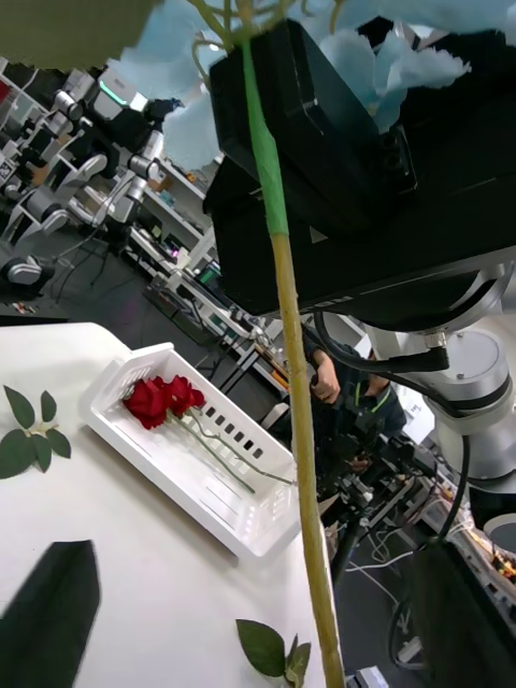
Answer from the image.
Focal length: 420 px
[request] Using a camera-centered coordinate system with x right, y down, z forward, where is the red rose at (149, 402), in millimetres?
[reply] (-183, 101, 730)
